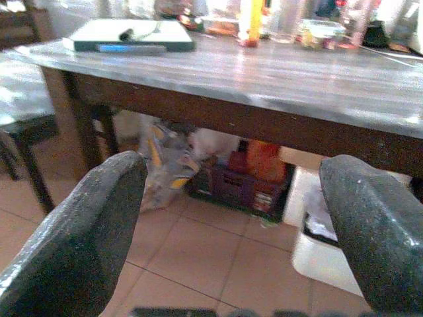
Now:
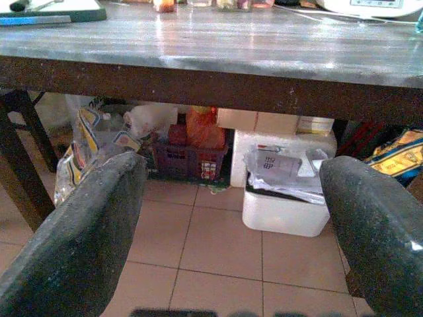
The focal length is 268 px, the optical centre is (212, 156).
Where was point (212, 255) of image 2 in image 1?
[255, 294]
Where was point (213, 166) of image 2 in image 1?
[268, 199]
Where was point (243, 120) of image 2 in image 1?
[308, 159]
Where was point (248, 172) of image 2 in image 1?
[307, 214]
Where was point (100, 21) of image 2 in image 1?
[189, 52]
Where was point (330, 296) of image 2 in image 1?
out of view
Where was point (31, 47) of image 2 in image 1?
[132, 73]
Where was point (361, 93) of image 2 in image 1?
out of view
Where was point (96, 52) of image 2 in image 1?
[188, 84]
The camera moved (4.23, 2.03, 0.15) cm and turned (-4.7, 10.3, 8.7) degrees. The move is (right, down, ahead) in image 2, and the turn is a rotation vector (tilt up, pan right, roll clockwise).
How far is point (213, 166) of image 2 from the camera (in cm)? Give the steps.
In image 1: (268, 199)
Lens distortion: small
Without the rotation = (268, 199) rotated by (4.7, -10.3, -8.7) degrees = (223, 171)
Parallax in x = 223 - 213 = 10 px
Pixels from centre = 223 - 212 = 11 px
Depth = (focal length × move right - pixels from centre × move ahead) / parallax = (268 × 4.23 - 11 × 0.15) / 10 = (1133.64 - 1.65) / 10 = 1131.99 / 10 = 113.2 cm
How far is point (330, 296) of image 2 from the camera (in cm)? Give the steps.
In image 1: out of view, so can't triangulate
Depth ≈ 82.6 cm
